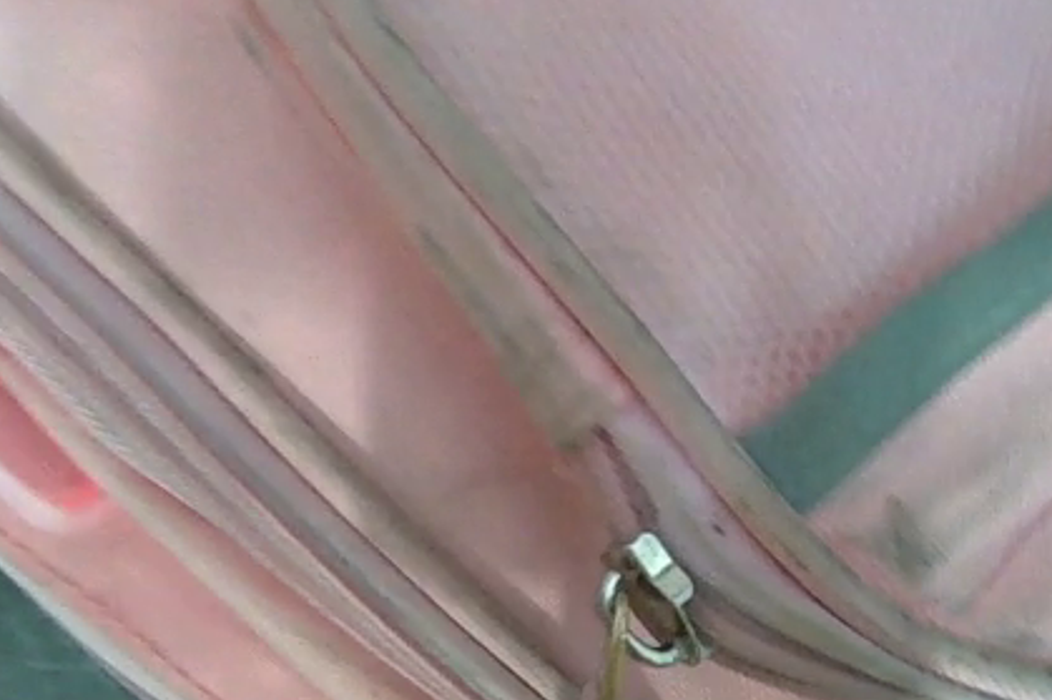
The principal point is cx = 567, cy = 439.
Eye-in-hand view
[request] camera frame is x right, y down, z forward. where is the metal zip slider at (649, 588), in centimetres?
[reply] 0.8, 1.4, 9.2
